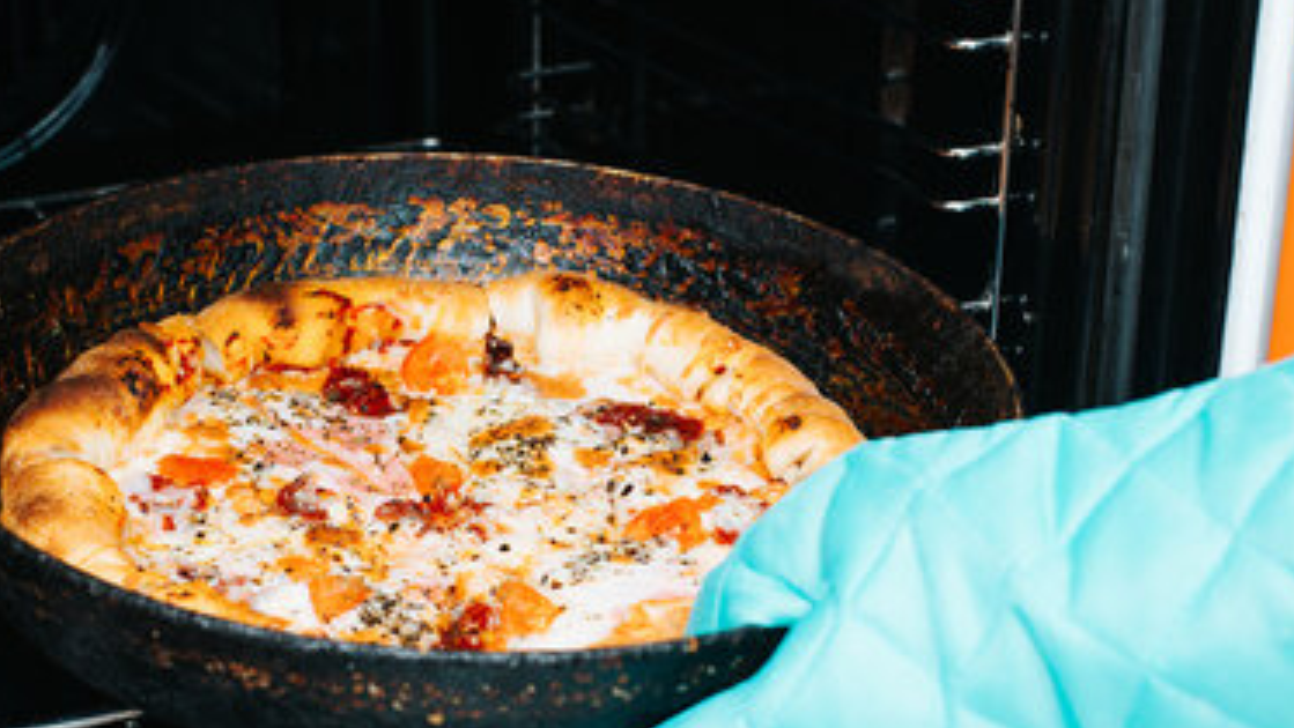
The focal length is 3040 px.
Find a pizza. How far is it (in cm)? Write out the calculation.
Location: (418, 459)
Edge pixels: (1, 466), (855, 438)
Size in the image = √((855 - 1)² + (466 - 438)²) = 854 px
Physical size ≈ 21.9 cm
Distance = focal length · physical size / size in the image = 3040 · 21.9 / 854 = 78.0 cm
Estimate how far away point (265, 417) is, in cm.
80.5
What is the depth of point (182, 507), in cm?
76.2
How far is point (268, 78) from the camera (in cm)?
91.0
